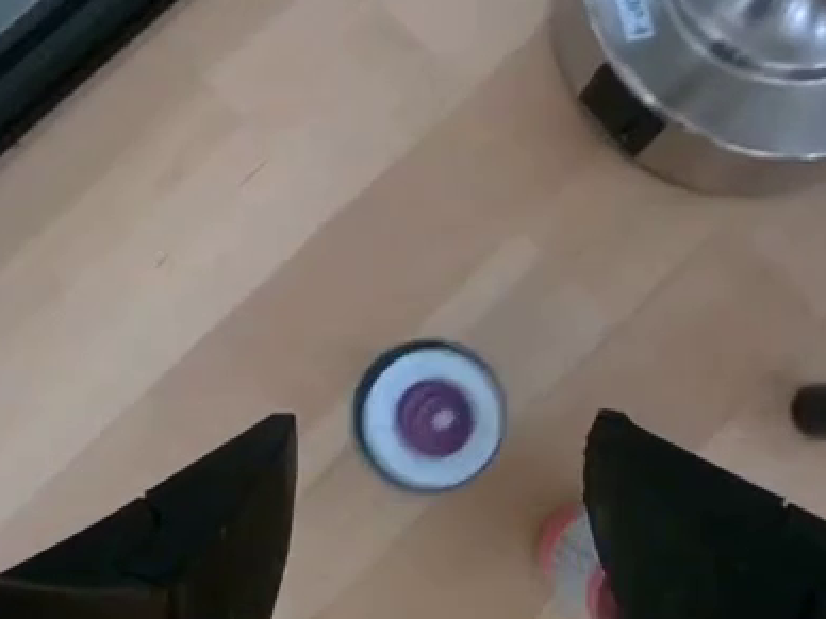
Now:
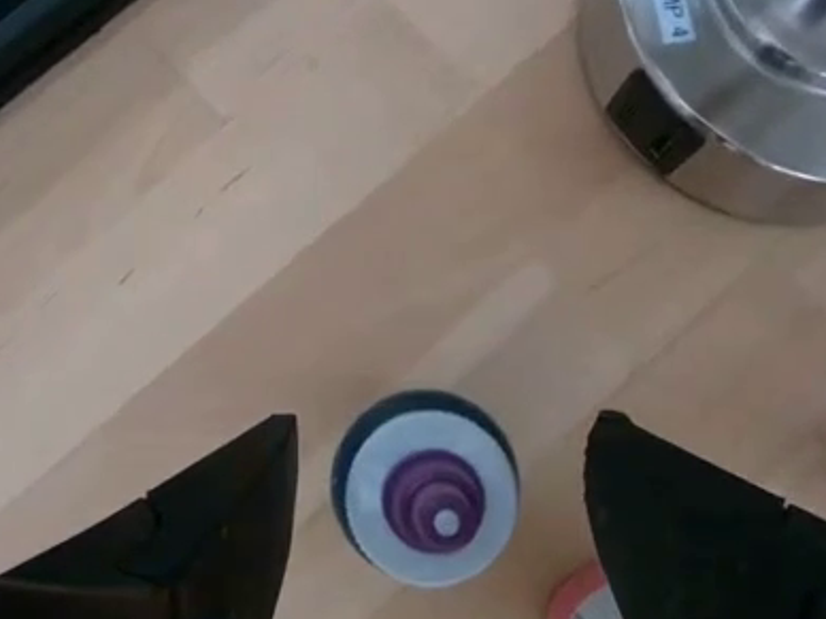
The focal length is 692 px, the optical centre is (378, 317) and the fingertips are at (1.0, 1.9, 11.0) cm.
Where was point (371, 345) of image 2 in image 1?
[380, 311]
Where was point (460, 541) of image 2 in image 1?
[455, 443]
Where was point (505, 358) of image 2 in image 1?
[499, 318]
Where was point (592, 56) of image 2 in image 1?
[565, 51]
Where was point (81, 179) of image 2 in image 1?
[118, 177]
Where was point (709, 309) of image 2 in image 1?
[676, 273]
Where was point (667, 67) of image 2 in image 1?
[630, 61]
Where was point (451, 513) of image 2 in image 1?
[445, 412]
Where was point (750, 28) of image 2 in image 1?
[702, 26]
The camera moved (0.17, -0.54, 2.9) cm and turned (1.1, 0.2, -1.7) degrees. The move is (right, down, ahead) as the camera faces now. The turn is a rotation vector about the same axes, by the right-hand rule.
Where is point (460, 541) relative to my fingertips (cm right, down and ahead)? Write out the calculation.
Match in image 1: (455, 443)
Lens distortion: small
Without the rotation = (455, 443) rotated by (-1.1, -0.2, 1.7) degrees = (449, 459)
Disparity in y = 459 - 541 = -82 px
Pixels from centre = 459 - 317 = 142 px
Depth = (focal length * move down - pixels from centre * move ahead) / disparity = (692 * (-0.54) - 142 * 2.9) / (-82) = (-373.68 - 411.8) / (-82) = -785.48 / (-82) = 9.6 cm
Right of the camera = (x - centre x) * depth / focal length = (460 - 378) * 9.6 / 692 = 1.1 cm
Down from the camera = (y - centre y) * depth / focal length = (541 - 317) * 9.6 / 692 = 3.1 cm
Offset = (right, down, depth) - fingertips = (1.1, 3.1, 9.6) - (1.0, 1.9, 11.0) = (0.1, 1.2, -1.4) cm
Would the fingertips close on that exact spot? yes
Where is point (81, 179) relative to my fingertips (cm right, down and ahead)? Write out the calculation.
Match in image 1: (118, 177)
Lens distortion: small
Without the rotation = (118, 177) rotated by (-1.1, -0.2, 1.7) degrees = (120, 183)
Disparity in x = 120 - 81 = 39 px
Pixels from centre = 120 - 378 = -258 px
Depth = (focal length * move right - pixels from centre * move ahead) / disparity = (692 * 0.17 - (-258) * 2.9) / 39 = (117.64 - (-748.2)) / 39 = 865.84 / 39 = 22.2 cm
Right of the camera = (x - centre x) * depth / focal length = (81 - 378) * 22.2 / 692 = -9.5 cm
Down from the camera = (y - centre y) * depth / focal length = (179 - 317) * 22.2 / 692 = -4.4 cm
Offset = (right, down, depth) - fingertips = (-9.5, -4.4, 22.2) - (1.0, 1.9, 11.0) = (-10.5, -6.3, 11.2) cm
Would the fingertips close on that exact spot? no
